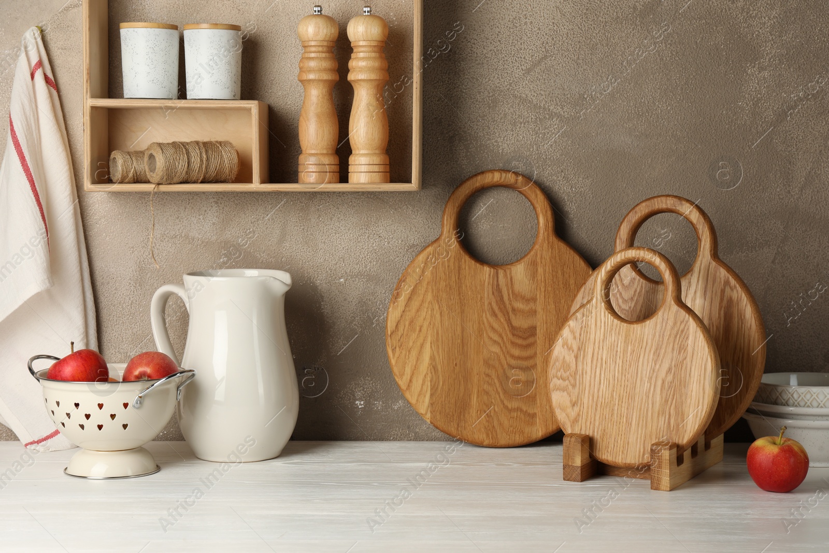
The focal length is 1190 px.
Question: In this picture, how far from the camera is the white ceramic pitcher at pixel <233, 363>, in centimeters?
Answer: The range from the camera to the white ceramic pitcher at pixel <233, 363> is 145 cm.

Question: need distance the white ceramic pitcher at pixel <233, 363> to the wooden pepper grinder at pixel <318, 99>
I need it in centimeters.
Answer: The 3D distance between the white ceramic pitcher at pixel <233, 363> and the wooden pepper grinder at pixel <318, 99> comes to 35 cm.

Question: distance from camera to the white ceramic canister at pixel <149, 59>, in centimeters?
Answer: The white ceramic canister at pixel <149, 59> appears at a camera distance of 146 cm.

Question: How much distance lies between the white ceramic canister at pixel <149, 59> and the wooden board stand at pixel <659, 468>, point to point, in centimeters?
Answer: The vector from the white ceramic canister at pixel <149, 59> to the wooden board stand at pixel <659, 468> has a length of 78 cm.

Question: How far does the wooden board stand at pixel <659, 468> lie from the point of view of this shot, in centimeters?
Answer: Measured from the camera, the wooden board stand at pixel <659, 468> is 136 cm away.

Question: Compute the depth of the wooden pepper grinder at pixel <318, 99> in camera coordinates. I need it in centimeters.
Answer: From where the picture was taken, the wooden pepper grinder at pixel <318, 99> is about 149 cm away.

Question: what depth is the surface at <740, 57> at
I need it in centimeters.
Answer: From where the picture was taken, the surface at <740, 57> is about 155 cm away.

